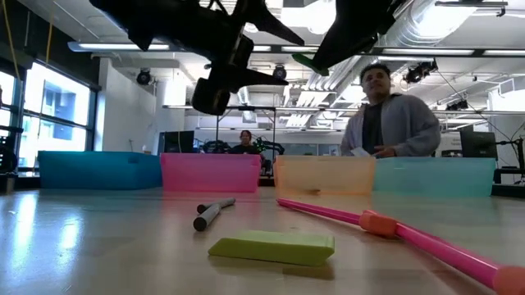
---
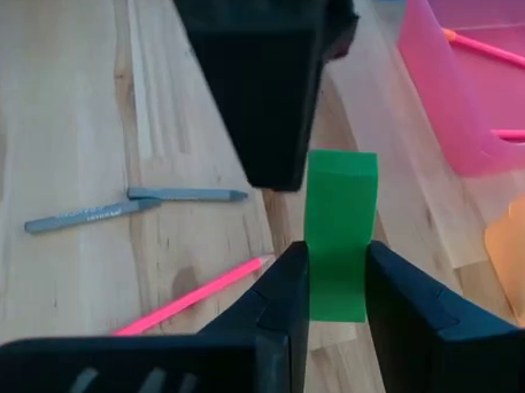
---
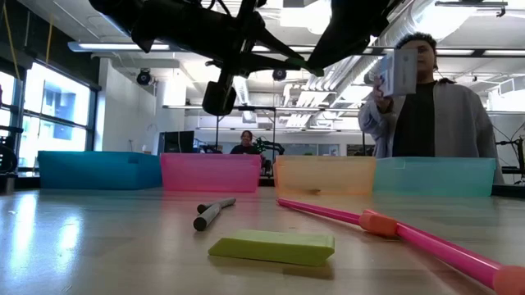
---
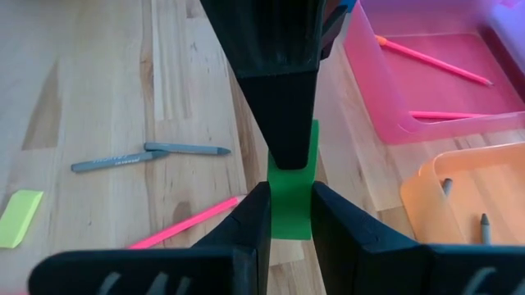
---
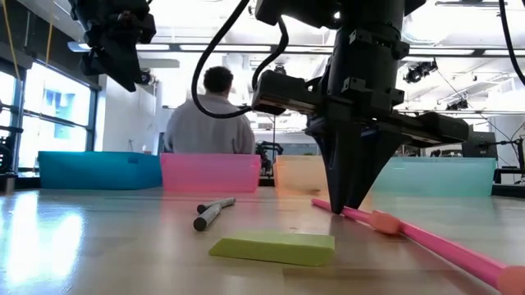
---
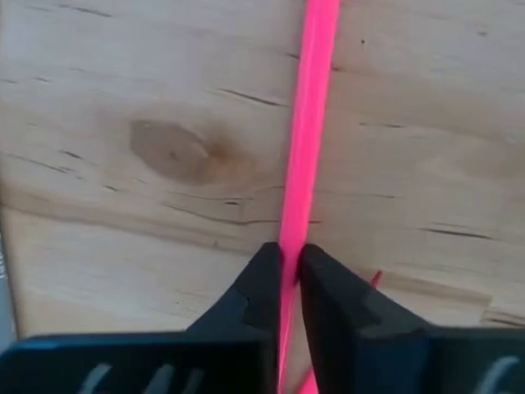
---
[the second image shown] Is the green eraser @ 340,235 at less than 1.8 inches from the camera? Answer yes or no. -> no
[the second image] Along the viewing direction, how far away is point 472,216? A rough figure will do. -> 12 inches from the camera.
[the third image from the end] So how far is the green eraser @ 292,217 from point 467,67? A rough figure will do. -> That's roughly 17 inches.
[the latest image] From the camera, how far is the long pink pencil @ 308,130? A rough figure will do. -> Depth: 3 inches.
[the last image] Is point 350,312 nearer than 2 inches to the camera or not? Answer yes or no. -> no
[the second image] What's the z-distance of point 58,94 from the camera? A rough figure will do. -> 13 inches, roughly.
